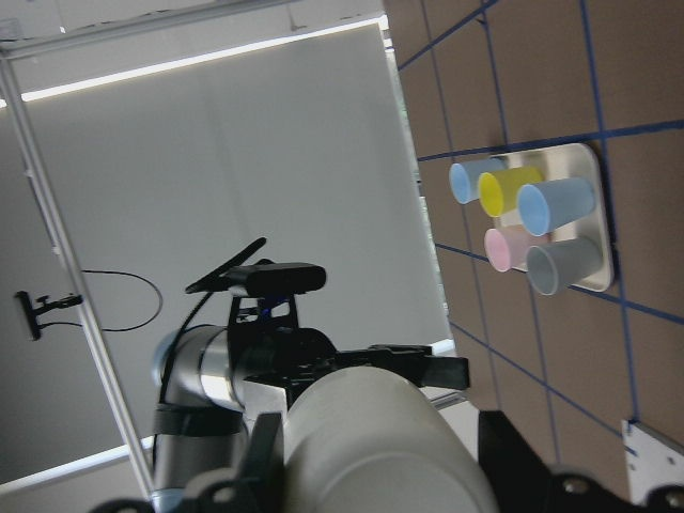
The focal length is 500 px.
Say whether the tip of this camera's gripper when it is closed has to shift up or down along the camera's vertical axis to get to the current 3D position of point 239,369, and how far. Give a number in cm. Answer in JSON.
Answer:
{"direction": "down", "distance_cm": 2.9}

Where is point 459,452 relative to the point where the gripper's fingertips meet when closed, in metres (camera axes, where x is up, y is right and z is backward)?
(0.006, 0.019, 0.028)

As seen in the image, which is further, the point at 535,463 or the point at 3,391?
the point at 3,391

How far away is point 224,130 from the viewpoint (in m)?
2.358

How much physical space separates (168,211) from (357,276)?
3.230ft

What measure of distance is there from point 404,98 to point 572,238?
68.1cm

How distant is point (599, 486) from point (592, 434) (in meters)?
0.892

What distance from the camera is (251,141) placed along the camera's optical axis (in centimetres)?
238.8

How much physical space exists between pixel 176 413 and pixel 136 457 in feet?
3.271

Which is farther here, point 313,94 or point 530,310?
point 313,94

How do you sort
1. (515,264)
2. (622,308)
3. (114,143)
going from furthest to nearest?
(114,143), (515,264), (622,308)

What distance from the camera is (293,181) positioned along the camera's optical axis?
8.046 feet

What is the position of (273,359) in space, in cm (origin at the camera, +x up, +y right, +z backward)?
(-7.4, -5.1, -35.7)

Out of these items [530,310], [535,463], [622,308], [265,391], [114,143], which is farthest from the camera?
[114,143]

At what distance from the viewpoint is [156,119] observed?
229.3 centimetres

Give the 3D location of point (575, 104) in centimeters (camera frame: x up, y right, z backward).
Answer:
(21.0, 31.8, -68.3)

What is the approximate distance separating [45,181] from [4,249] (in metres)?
1.366

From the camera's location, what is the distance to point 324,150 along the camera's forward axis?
2.457 metres

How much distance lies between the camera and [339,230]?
253.2 cm

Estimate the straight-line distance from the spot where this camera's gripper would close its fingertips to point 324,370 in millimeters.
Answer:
203

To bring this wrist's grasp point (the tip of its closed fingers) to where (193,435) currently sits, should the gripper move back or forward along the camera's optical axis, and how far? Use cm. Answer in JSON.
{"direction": "forward", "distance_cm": 28.6}

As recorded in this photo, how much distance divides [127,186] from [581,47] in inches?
83.87

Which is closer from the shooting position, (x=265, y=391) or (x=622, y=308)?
(x=265, y=391)

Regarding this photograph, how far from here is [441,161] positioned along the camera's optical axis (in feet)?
3.849

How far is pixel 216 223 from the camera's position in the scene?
241.5 cm

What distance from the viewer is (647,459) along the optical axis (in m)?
0.736

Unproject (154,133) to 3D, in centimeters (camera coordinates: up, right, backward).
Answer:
(57.3, -87.9, -230.1)
